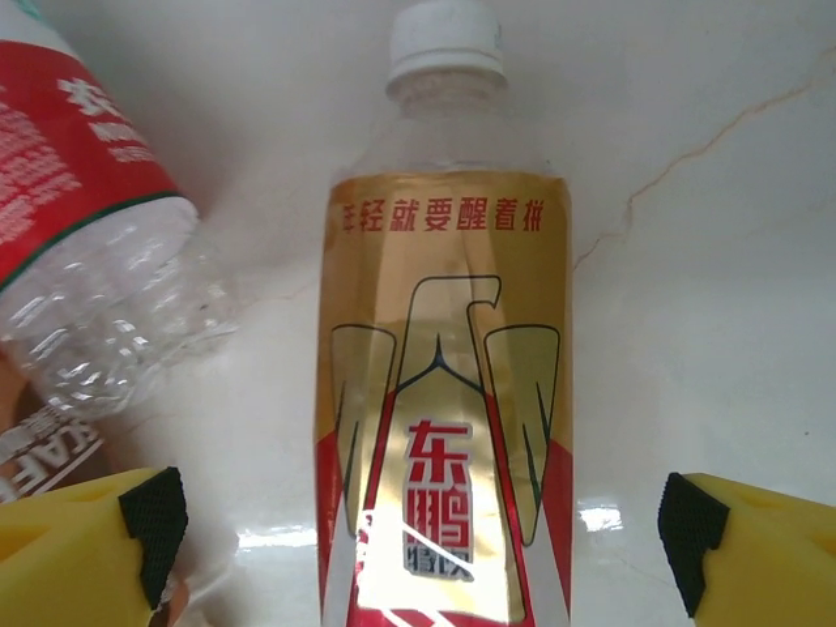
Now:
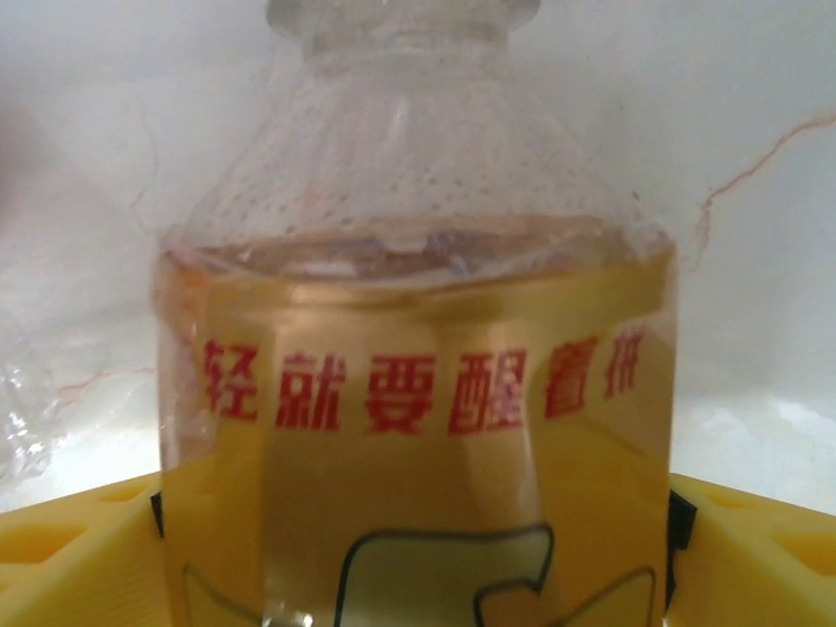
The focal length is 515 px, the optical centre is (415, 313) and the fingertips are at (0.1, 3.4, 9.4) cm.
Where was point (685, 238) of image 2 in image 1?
[617, 221]
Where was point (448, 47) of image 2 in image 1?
[465, 100]
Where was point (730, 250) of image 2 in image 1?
[647, 230]
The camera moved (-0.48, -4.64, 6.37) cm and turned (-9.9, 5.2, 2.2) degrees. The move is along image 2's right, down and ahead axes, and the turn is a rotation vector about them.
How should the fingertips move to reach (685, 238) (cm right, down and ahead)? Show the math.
Match in image 1: (617, 221)
Lens distortion: small
Without the rotation = (617, 221) rotated by (9.9, -5.2, -2.2) degrees = (568, 123)
Disparity in x = 568 - 685 = -117 px
Pixels from centre = 568 - 415 = 153 px
Depth = (focal length * move right - pixels from centre * move ahead) / disparity = (515 * (-0.48) - 153 * 6.37) / (-117) = (-247.2 - 974.61) / (-117) = -1221.81 / (-117) = 10.4 cm
Right of the camera = (x - centre x) * depth / focal length = (685 - 415) * 10.4 / 515 = 5.5 cm
Down from the camera = (y - centre y) * depth / focal length = (238 - 313) * 10.4 / 515 = -1.5 cm
Offset = (right, down, depth) - fingertips = (5.5, -1.5, 10.4) - (0.1, 3.4, 9.4) = (5.4, -4.9, 1.0) cm
Between the fingers? no
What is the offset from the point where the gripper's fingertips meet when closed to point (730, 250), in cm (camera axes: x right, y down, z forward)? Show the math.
Match in image 1: (647, 230)
Lens distortion: small
Without the rotation = (647, 230) rotated by (9.9, -5.2, -2.2) degrees = (597, 132)
Disparity in x = 597 - 730 = -133 px
Pixels from centre = 597 - 415 = 182 px
Depth = (focal length * move right - pixels from centre * move ahead) / disparity = (515 * (-0.48) - 182 * 6.37) / (-133) = (-247.2 - 1159.34) / (-133) = -1406.54 / (-133) = 10.6 cm
Right of the camera = (x - centre x) * depth / focal length = (730 - 415) * 10.6 / 515 = 6.5 cm
Down from the camera = (y - centre y) * depth / focal length = (250 - 313) * 10.6 / 515 = -1.3 cm
Offset = (right, down, depth) - fingertips = (6.5, -1.3, 10.6) - (0.1, 3.4, 9.4) = (6.4, -4.7, 1.2) cm
Between the fingers? no
